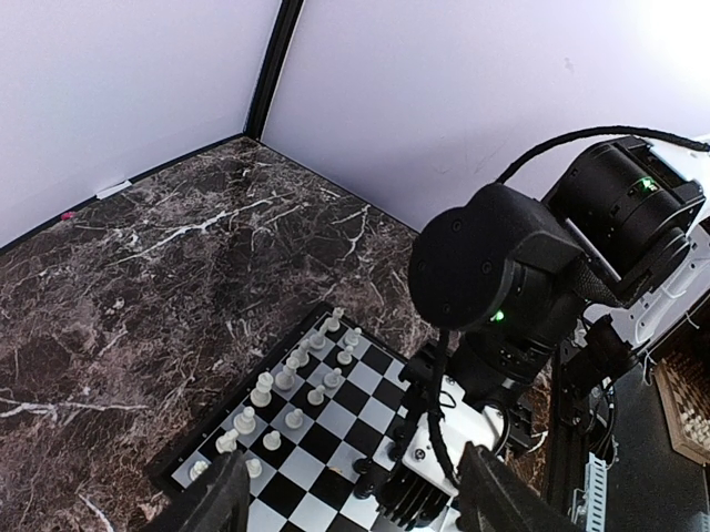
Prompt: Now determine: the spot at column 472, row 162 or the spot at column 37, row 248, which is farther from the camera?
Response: spot at column 472, row 162

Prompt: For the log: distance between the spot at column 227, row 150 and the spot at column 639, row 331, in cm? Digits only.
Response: 72.9

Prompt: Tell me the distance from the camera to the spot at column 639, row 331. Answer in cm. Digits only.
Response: 38.4

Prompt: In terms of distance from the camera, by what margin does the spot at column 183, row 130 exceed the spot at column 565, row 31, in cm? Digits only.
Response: 14.1

